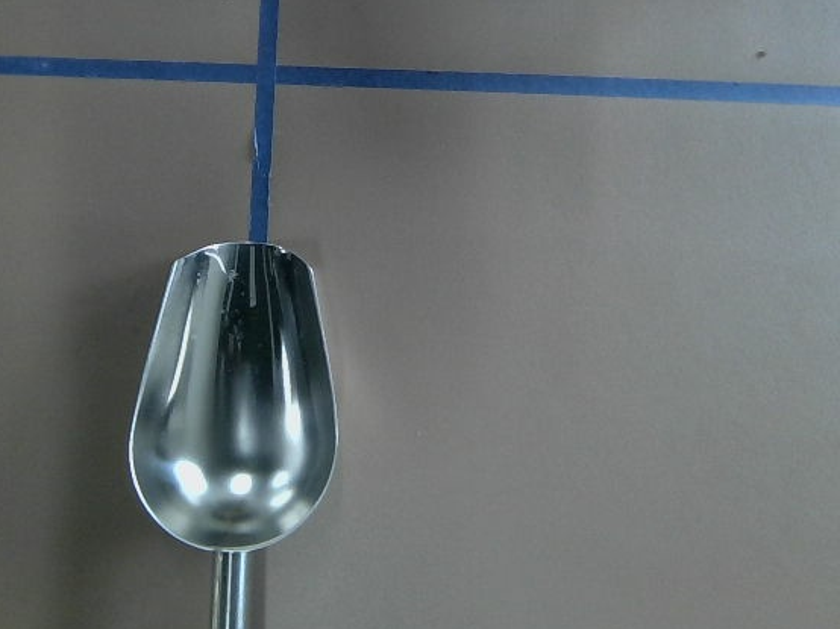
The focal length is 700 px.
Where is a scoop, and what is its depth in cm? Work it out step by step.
Position in the image: (235, 423)
Endpoints: (133, 418), (334, 458)
Apparent span = sqrt((334 - 133)^2 + (458 - 418)^2) = 205 px
Actual span ≈ 9.8 cm
Depth = focal length * actual span / apparent span = 700 * 9.8 / 205 = 33.5 cm
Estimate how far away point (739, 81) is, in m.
0.37
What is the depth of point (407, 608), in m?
0.37
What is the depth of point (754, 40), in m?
0.37
